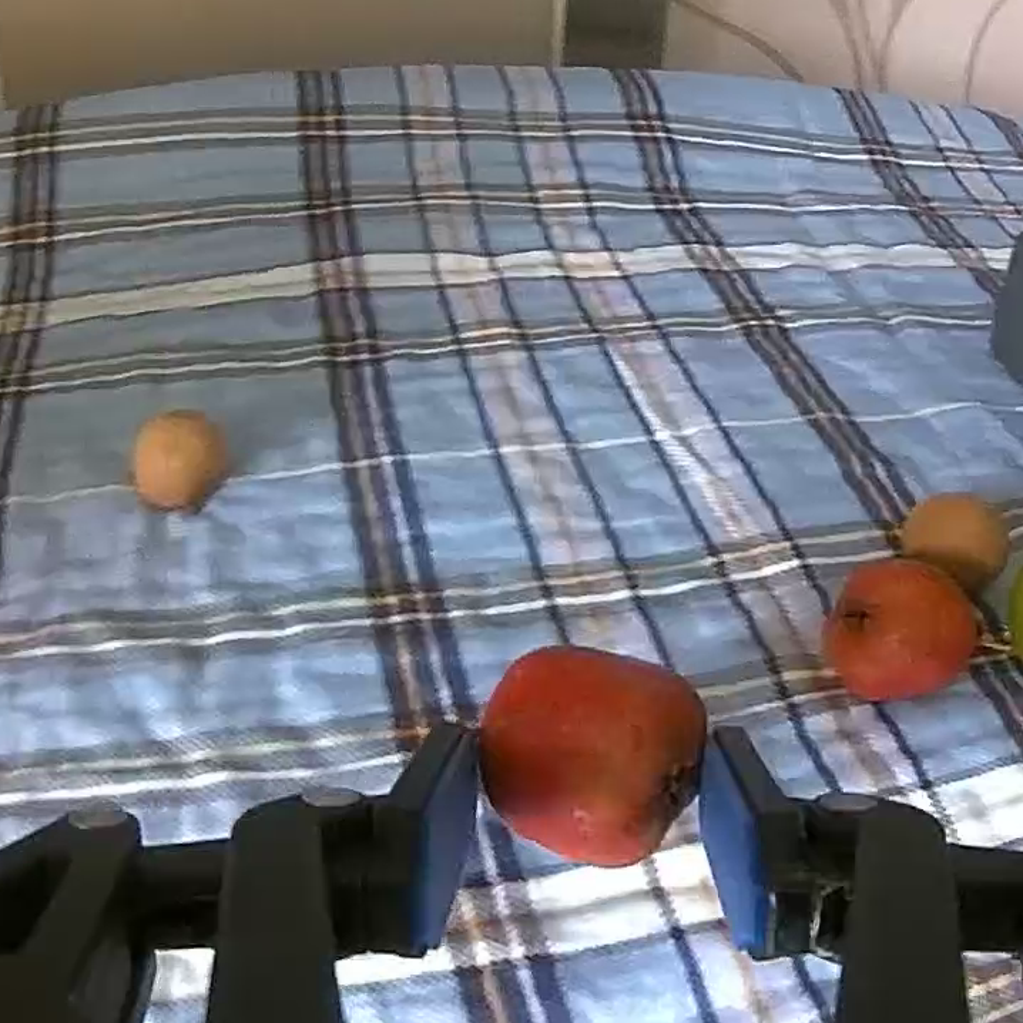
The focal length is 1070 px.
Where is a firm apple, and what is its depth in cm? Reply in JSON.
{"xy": [594, 751], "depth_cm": 13.9}
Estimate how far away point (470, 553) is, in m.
0.24
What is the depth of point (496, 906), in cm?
18.0
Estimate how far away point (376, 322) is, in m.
0.31
